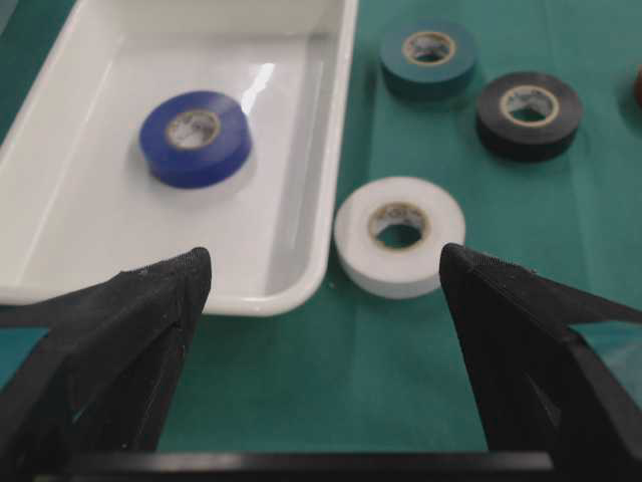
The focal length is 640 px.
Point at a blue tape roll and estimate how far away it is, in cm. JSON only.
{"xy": [195, 136], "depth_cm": 44.7}
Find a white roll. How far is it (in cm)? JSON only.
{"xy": [402, 273], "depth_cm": 35.6}
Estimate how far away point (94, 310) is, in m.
0.11
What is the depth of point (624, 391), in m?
0.09
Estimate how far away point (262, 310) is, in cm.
32.4
